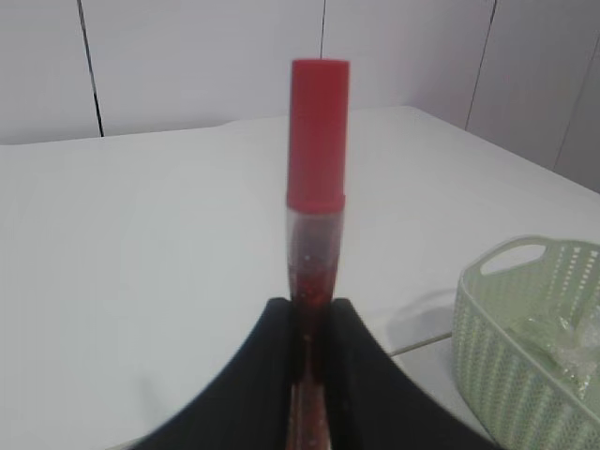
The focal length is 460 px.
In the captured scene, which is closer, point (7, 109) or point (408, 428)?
point (408, 428)

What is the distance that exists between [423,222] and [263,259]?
0.695 ft

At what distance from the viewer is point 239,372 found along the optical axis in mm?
83

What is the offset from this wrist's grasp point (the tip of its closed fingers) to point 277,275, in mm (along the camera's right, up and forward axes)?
(-25, -35, 342)

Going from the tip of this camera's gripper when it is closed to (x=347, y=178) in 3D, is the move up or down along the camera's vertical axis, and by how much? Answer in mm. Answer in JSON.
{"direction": "up", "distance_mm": 76}

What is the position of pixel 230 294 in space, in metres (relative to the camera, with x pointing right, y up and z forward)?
(-0.066, -0.080, 0.433)

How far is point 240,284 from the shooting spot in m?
0.446

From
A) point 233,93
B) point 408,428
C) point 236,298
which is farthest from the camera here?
point 233,93

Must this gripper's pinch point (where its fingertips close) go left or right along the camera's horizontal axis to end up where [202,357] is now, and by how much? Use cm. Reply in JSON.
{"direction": "left", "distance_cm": 8.0}

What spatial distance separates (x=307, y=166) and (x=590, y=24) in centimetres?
127.4

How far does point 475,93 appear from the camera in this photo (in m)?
1.062

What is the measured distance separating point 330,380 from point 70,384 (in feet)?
1.002

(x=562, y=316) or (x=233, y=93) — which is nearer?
(x=562, y=316)

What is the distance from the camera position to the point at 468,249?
52.1 centimetres

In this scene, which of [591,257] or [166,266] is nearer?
[591,257]

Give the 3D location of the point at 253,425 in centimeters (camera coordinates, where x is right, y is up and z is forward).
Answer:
(-0.7, -3.1, 6.7)

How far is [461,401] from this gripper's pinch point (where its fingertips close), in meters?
0.272

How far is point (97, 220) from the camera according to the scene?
53.8cm

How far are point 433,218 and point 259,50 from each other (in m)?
0.457

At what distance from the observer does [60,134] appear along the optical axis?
77.1cm

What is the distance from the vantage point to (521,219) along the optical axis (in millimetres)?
587

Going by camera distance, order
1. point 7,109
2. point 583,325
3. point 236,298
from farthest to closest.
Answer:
point 7,109, point 236,298, point 583,325

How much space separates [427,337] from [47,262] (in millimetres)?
371

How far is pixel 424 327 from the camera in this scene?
0.407 meters

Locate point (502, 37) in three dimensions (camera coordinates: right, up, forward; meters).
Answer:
(0.442, 0.375, 1.014)

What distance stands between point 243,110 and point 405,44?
35.7 centimetres

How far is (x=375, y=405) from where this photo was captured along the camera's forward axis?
0.236 feet
